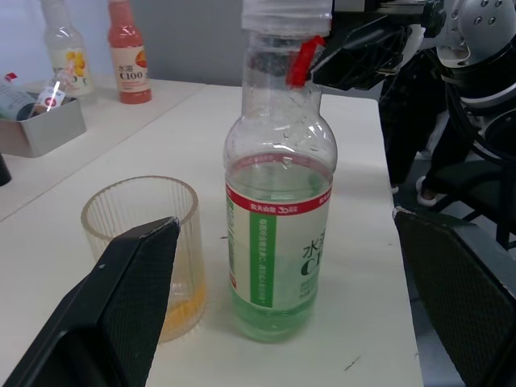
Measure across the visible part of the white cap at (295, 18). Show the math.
True size ~ 3.9 cm
Edge pixels: (242, 18), (330, 18)
Size in the image = 330 - 242 = 88 px
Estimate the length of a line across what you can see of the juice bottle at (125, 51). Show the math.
True size ~ 5.9 cm
Edge pixels: (112, 54), (143, 48)
Size in the image = sqrt((143 - 112)**2 + (54 - 48)**2) = 32 px
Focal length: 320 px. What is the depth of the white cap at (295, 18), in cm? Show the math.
Distance = focal length * true size / size in the image = 320 * 3.9 / 88 = 14.2 cm
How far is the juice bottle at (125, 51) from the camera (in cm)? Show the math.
Distance = focal length * true size / size in the image = 320 * 5.9 / 32 = 59.0 cm
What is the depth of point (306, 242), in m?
0.18
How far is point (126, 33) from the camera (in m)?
0.58
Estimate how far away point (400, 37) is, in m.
0.15
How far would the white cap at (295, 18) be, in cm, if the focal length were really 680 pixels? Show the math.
Distance = focal length * true size / size in the image = 680 * 3.9 / 88 = 30.1 cm
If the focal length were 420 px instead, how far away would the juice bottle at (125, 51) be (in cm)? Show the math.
Distance = focal length * true size / size in the image = 420 * 5.9 / 32 = 77.4 cm
